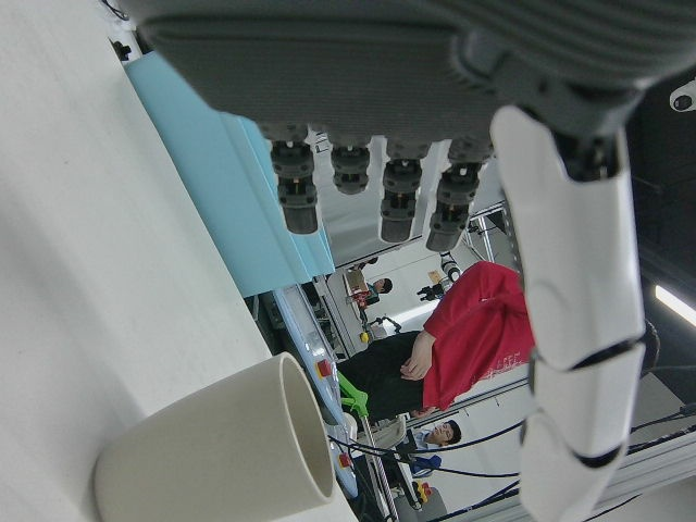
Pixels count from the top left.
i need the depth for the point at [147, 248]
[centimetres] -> 40.8
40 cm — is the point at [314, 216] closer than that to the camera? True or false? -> true
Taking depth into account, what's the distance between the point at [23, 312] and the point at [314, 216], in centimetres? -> 15.4
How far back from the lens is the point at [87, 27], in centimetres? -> 44.9
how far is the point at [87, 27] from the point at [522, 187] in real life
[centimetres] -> 49.4
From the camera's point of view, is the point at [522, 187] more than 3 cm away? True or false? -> true
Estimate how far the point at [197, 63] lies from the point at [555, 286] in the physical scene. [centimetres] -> 6.8
